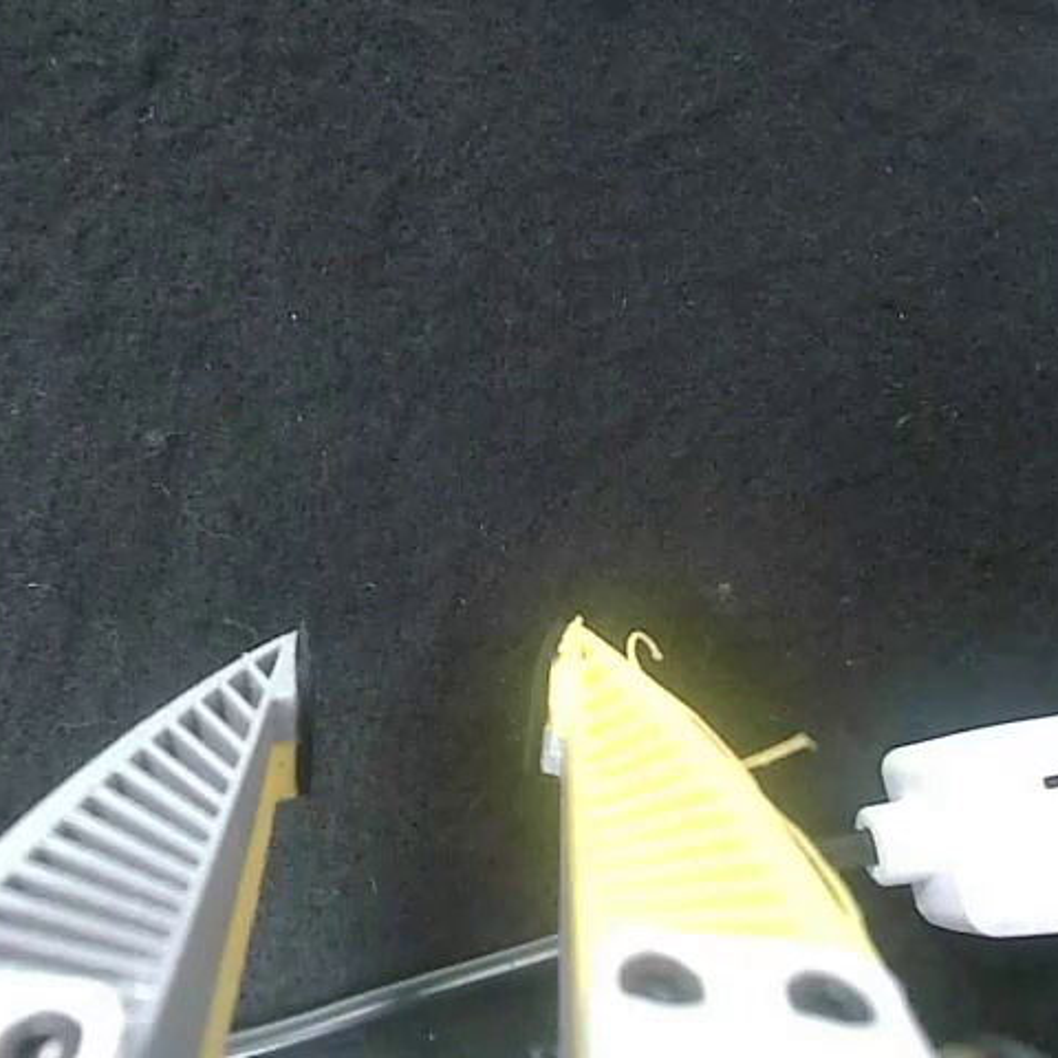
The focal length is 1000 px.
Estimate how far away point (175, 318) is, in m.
0.19
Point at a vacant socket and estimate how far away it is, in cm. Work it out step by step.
Position in the image: (1023, 812)
Opposite edges: (992, 728), (1018, 936)
Size in the image = √((1018 - 992)² + (936 - 728)²) = 210 px
Real size ≈ 2.9 cm
Distance from the camera = focal length × real size / size in the image = 1000 × 2.9 / 210 = 13.8 cm
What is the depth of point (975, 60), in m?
0.21
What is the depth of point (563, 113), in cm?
20.4
